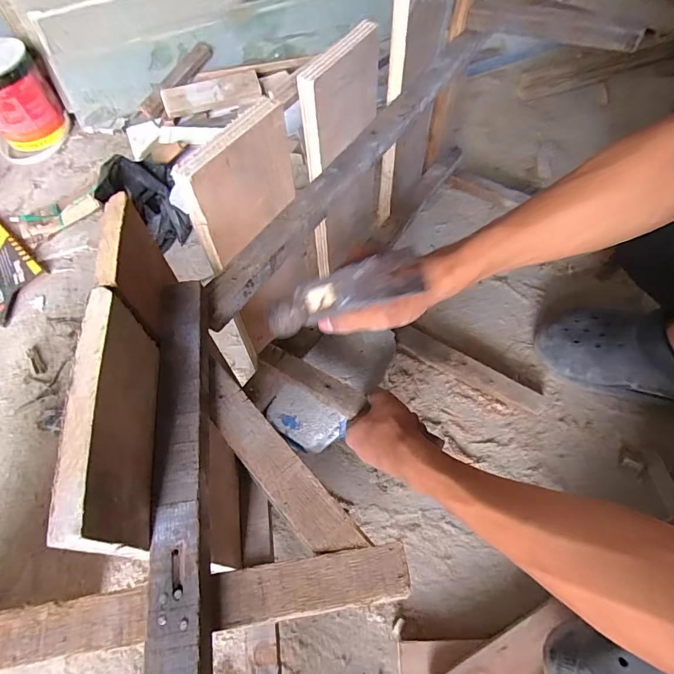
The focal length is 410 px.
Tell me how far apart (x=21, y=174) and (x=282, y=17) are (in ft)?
2.30

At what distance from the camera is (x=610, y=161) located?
354 millimetres

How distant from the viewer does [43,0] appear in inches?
34.41

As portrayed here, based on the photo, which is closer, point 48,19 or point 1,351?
point 1,351

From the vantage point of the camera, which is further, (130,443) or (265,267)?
(265,267)

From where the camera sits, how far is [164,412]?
0.899 ft

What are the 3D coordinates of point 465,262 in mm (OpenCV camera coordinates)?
(112, -63, 366)

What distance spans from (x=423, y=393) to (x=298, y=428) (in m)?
0.20

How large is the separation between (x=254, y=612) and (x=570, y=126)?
108.5cm

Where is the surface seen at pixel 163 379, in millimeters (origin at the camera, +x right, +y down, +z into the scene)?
(-122, 31, 286)

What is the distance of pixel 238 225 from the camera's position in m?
0.36

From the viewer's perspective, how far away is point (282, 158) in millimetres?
380

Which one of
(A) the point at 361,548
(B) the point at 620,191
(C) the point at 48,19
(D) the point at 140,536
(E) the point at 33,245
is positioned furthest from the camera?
(C) the point at 48,19

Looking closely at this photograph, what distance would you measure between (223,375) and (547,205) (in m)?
0.30

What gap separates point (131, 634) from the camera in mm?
221

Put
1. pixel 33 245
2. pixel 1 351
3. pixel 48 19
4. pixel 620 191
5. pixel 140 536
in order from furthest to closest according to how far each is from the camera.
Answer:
1. pixel 48 19
2. pixel 33 245
3. pixel 1 351
4. pixel 620 191
5. pixel 140 536

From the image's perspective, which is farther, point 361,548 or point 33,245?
point 33,245

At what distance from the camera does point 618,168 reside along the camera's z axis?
34.8cm

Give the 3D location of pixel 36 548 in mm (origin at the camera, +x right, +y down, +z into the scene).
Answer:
(-370, 262, 485)

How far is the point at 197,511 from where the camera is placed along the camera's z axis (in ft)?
0.78

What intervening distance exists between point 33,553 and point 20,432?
180 mm

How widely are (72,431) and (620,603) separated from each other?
304mm

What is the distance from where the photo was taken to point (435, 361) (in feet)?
1.99
